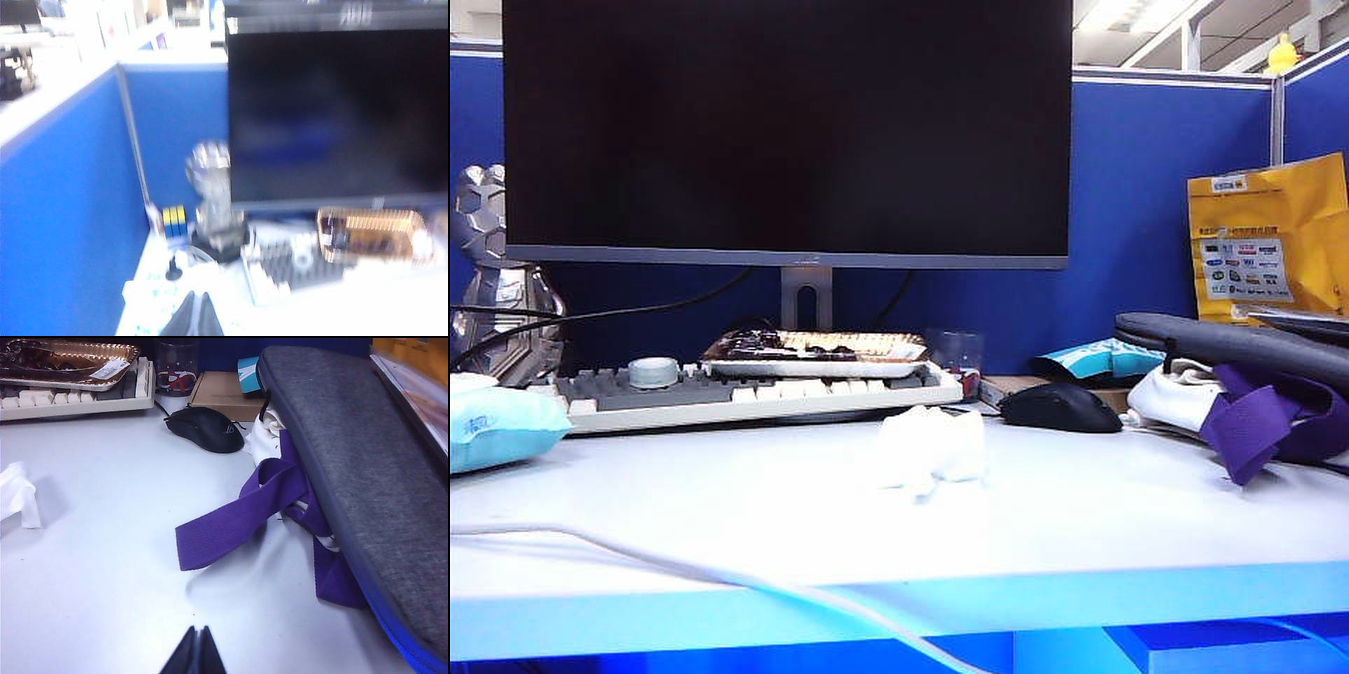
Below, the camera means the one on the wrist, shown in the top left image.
Roughly how far is pixel (x=359, y=229) from the silver figurine at (x=213, y=203) in the actual scene, in inches? No need to be exact. Tell me briefly.
I get 14 inches.

the depth at the silver figurine at (x=213, y=203), in inches? No need to be exact. Tell me briefly.
Depth: 28 inches.

How far away does the monitor at (x=337, y=112) sit from the point where this was shot, in inches? No need to be exact. Tell me briefly.
22 inches from the camera.

What is the true 3D distance from the monitor at (x=337, y=112) to pixel (x=203, y=102), in inches? No need to be exact. Tell me briefly.
I'd say 12 inches.

How far from the camera would you say pixel (x=314, y=211) is, in inches? No need to be exact. Tell me briefly.
I'd estimate 34 inches.

Find the depth of pixel (x=352, y=255). In inches, please. No need to be exact. Tell me briefly.
27 inches or so.

